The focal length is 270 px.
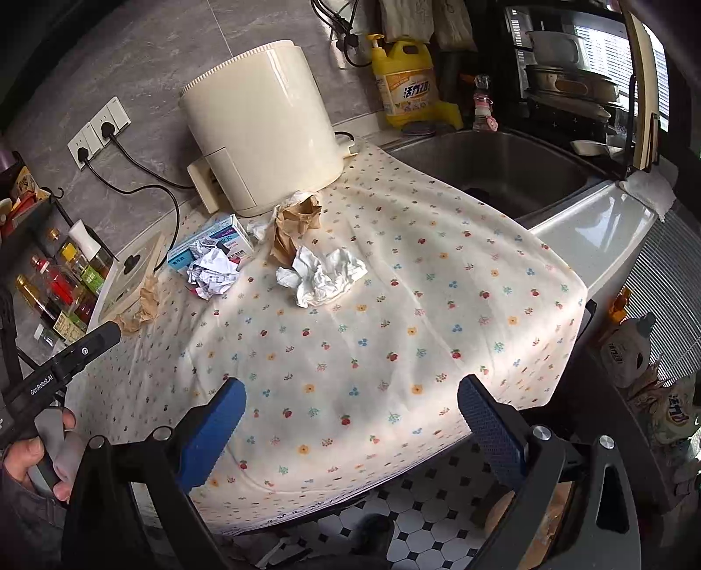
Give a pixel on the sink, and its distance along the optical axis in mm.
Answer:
(504, 171), 464 mm

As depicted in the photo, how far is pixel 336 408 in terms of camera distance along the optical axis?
17.9cm

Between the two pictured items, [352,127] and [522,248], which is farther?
[352,127]

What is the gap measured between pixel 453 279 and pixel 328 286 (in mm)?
108

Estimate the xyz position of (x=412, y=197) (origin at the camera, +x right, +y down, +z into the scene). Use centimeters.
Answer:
(7.5, -12.6, 30.7)

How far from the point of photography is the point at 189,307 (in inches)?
12.12

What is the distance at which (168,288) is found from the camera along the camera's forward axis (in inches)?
14.53

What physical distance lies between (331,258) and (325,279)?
3.3cm

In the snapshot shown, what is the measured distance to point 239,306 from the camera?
282mm

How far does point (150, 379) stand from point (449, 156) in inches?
25.90

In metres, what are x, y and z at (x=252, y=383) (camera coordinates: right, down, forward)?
(-0.084, 0.071, 0.212)

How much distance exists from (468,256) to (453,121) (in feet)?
1.450

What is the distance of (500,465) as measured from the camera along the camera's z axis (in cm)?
6.4

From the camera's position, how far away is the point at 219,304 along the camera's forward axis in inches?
11.27

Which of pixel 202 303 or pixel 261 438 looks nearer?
pixel 261 438

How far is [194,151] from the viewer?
0.455m

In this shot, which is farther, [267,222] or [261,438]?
[267,222]

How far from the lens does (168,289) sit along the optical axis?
369 mm
